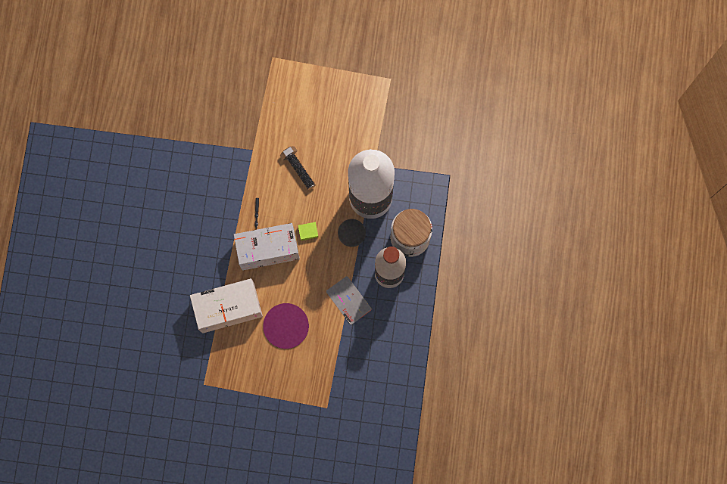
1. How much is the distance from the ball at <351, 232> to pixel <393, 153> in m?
0.95 metres
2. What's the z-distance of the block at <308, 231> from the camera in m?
2.86 metres
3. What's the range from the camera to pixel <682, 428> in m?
3.61 metres
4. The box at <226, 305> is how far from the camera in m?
2.78 metres
